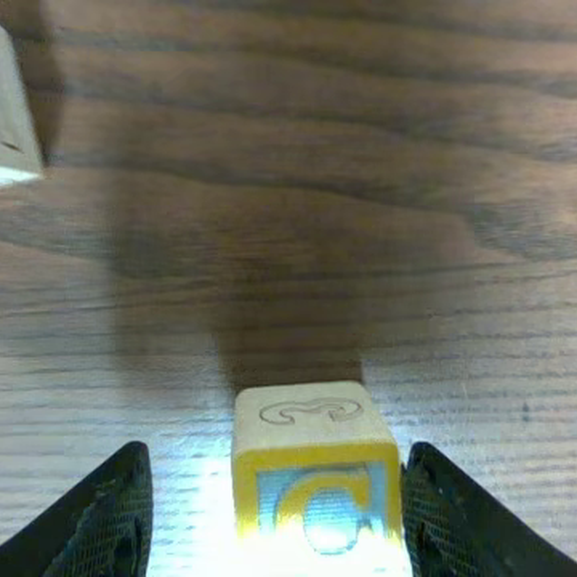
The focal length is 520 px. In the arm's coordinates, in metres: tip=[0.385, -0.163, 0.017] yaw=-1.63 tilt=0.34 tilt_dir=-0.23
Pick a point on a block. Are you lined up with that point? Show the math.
Block: at (318, 459)
Spot straight below the gripper: (267, 473)
Error right in the picture ≈ 0.009 m
Error up in the picture ≈ 0.006 m
Picture right, in the arm's axes = (cos(yaw), sin(yaw)) = (cos(-1.63), sin(-1.63)) = (-0.059, -0.998)
Picture up, in the arm's axes = (-sin(yaw), cos(yaw)) = (0.998, -0.059)
Move = error right × picture right + error up × picture up = 0.009 × (-0.059, -0.998) + 0.006 × (0.998, -0.059) = (0.005, -0.009) m
New position = tip + move = (0.385, -0.163) + (0.005, -0.009) = (0.390, -0.172) m
Length of the move = √(0.005² + (-0.009)²) = 0.010 m
Lined up (within 0.02 m)? 0.010 < 0.02, so yes
